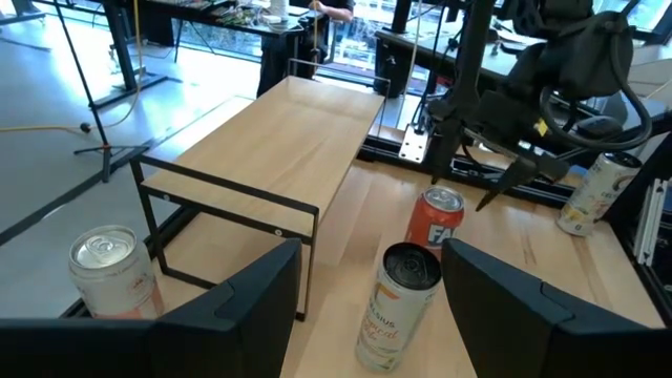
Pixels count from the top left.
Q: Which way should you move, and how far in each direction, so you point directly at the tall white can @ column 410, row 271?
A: right 0.052 m and down 0.113 m
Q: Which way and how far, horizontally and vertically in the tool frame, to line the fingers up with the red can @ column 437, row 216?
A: right 0.115 m and down 0.123 m
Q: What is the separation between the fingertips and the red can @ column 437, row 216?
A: 0.347 m
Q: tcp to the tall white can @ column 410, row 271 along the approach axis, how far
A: 0.163 m
